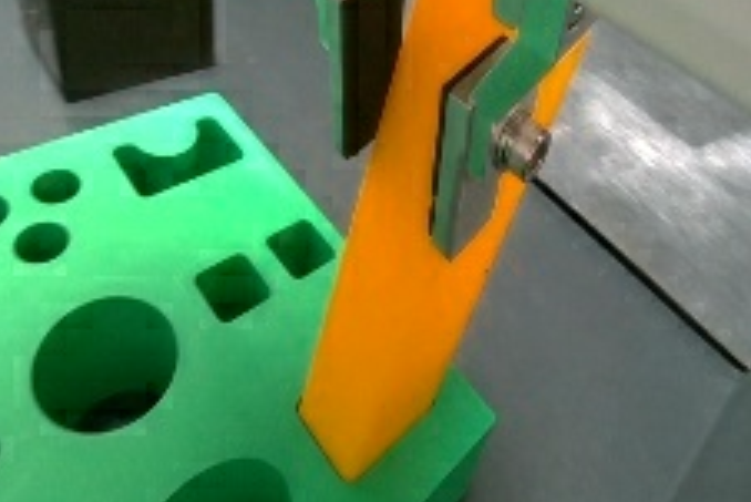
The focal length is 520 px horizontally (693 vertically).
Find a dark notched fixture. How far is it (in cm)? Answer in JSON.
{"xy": [127, 18], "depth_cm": 37.7}
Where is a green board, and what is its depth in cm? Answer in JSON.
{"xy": [294, 357], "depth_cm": 22.3}
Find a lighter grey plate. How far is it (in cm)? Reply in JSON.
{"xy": [662, 184], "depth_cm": 38.7}
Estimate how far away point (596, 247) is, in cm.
40.0
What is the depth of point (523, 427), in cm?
29.0
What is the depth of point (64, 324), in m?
0.214
